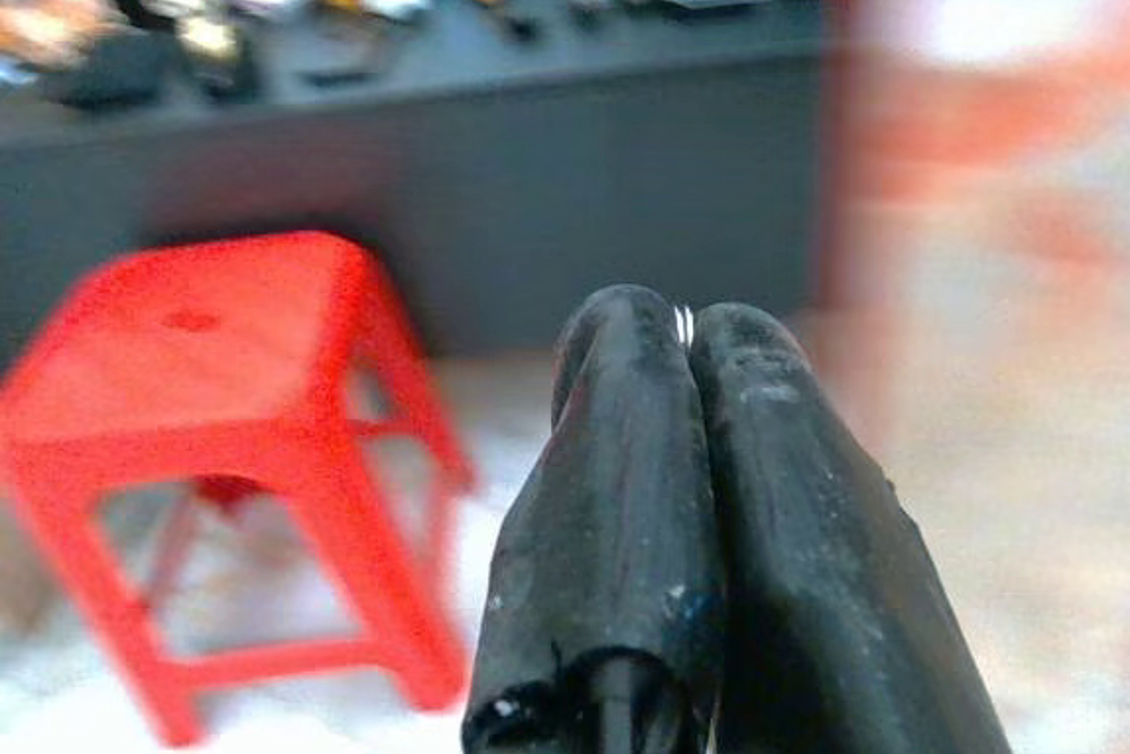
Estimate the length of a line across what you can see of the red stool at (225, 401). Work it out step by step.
Physical size ~ 44.9 cm
Edge pixels: (203, 245), (264, 676)
Size in the image = sqrt((264 - 203)**2 + (676 - 245)**2) = 435 px
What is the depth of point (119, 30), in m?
0.90
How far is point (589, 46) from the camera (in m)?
0.83
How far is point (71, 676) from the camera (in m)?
0.94
